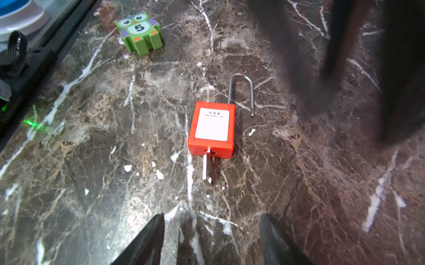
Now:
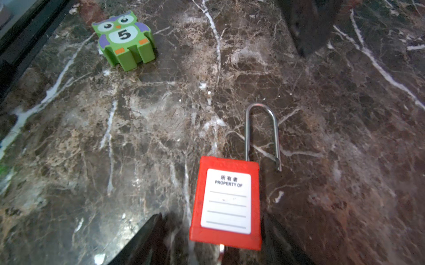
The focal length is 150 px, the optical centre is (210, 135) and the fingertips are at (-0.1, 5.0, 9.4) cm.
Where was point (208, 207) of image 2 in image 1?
[199, 128]
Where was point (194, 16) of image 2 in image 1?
[193, 15]
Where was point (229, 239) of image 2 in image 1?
[213, 143]
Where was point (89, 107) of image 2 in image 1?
[114, 80]
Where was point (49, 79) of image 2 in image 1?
[83, 62]
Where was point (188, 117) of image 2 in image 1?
[187, 85]
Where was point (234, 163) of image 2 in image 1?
[218, 104]
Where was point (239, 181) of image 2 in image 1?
[221, 114]
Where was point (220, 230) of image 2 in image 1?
[207, 139]
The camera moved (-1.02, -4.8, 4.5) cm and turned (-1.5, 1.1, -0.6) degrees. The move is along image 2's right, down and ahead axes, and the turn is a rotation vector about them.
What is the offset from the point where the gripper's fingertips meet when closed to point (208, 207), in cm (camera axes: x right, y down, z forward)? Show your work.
In image 1: (199, 128)
Lens distortion: small
With the camera's turn undone = (199, 128) rotated by (1.5, -1.1, 0.6) degrees = (196, 124)
Parallax in y = 124 - 207 = -83 px
Pixels from centre = 124 - 135 = -11 px
Depth = (focal length * move down - pixels from centre * move ahead) / parallax = (150 * (-4.8) - (-11) * 4.5) / (-83) = (-720 - (-49.5)) / (-83) = -670.5 / (-83) = 8.1 cm
Right of the camera ≈ -0.1 cm
Down from the camera ≈ 3.6 cm
From the fingertips = (right, down, depth) - fingertips = (-0.1, 3.6, 8.1) - (-0.1, 5.0, 9.4) = (0.0, -1.4, -1.3) cm
Is that point where the fingertips would close? no
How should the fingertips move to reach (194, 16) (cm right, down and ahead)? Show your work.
In image 1: (193, 15)
Lens distortion: small
With the camera's turn undone = (193, 15) rotated by (1.5, -1.1, 0.6) degrees = (191, 8)
Parallax in y = 8 - 16 = -8 px, too small to triangulate
Depth ≈ 20.7 cm
Right of the camera ≈ -2.2 cm
Down from the camera ≈ -15.5 cm
From the fingertips = (right, down, depth) - fingertips = (-2.2, -15.5, 20.7) - (-0.1, 5.0, 9.4) = (-2.1, -20.5, 11.3) cm
Is that point where the fingertips would close? no
